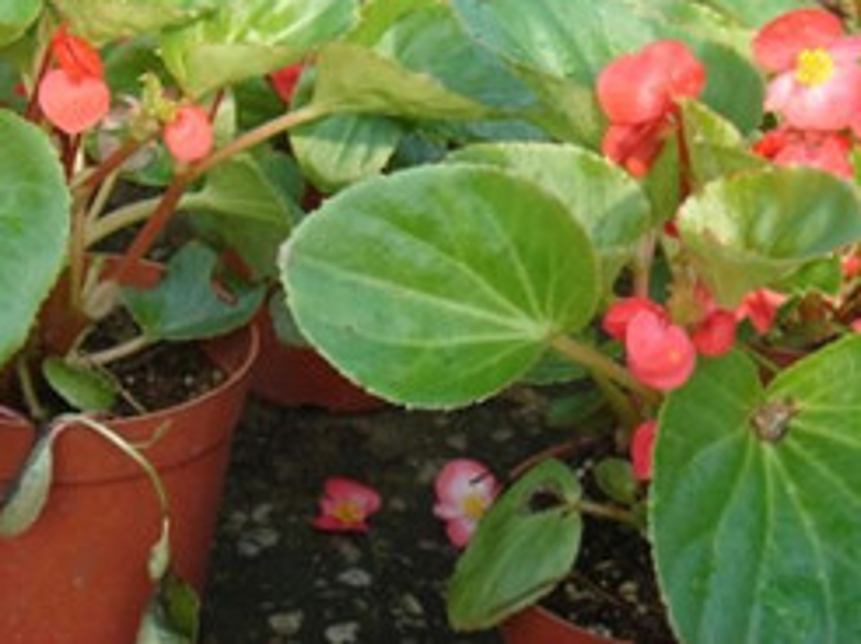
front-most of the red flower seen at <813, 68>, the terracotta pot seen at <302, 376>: The red flower.
